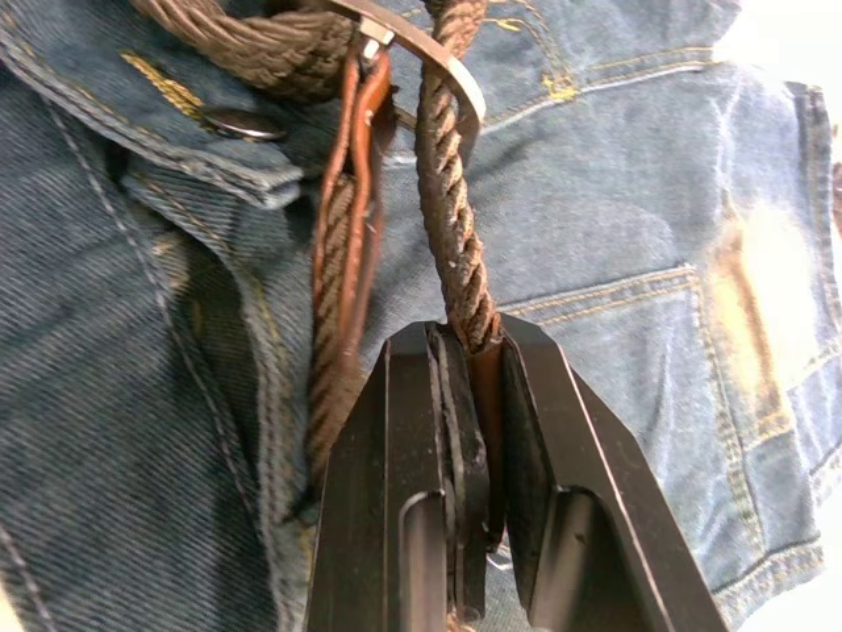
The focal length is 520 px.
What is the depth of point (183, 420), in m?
0.114
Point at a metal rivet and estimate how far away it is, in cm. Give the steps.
Position in the image: (232, 121)
Opposite edges: (203, 116), (286, 132)
Span in the image = sqrt((286 - 203)^2 + (132 - 116)^2) = 85 px
True span ≈ 1.8 cm
Depth = focal length * true span / span in the image = 520 * 1.8 / 85 = 11.0 cm
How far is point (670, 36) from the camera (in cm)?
25.4
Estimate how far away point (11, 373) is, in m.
0.098
